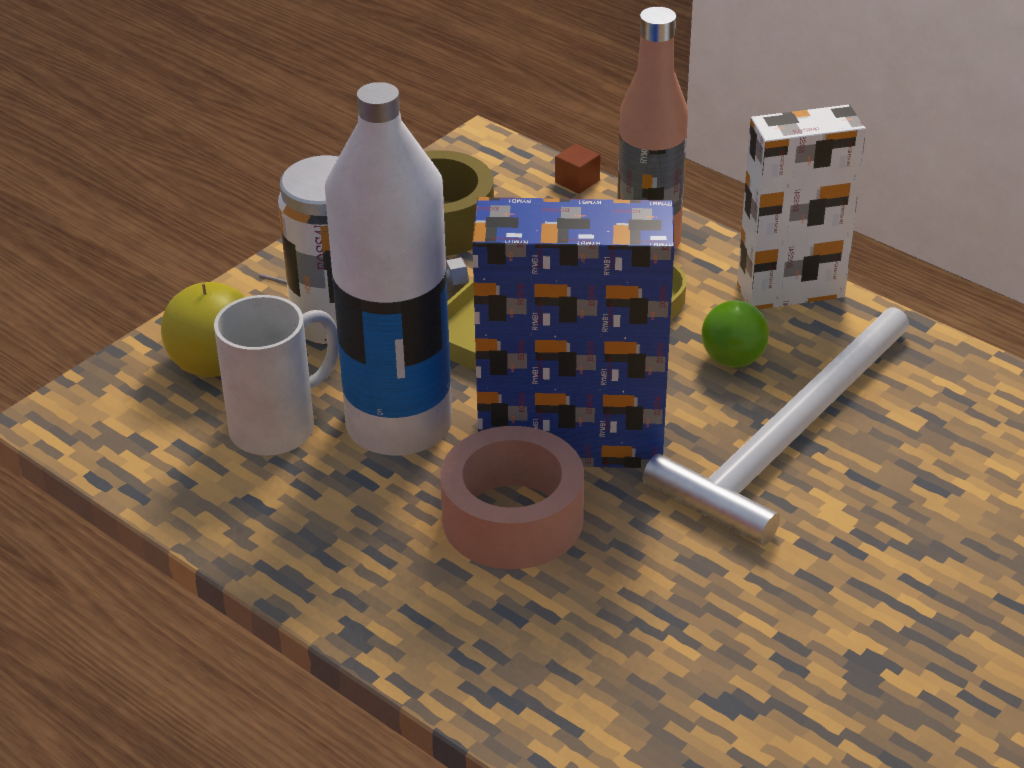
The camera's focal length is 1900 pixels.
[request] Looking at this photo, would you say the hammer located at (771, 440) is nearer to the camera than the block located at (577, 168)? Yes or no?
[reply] Yes.
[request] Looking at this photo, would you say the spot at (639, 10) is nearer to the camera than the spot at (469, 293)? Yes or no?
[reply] No.
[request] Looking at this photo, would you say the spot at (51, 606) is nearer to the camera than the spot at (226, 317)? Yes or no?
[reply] No.
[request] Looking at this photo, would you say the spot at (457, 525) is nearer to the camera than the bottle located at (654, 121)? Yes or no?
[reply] Yes.
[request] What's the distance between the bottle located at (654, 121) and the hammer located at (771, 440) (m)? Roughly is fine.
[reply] 0.3
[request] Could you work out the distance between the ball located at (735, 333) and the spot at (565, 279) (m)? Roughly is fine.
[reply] 0.2
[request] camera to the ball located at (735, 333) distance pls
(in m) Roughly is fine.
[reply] 1.6
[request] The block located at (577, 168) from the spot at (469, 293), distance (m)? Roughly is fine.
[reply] 0.2
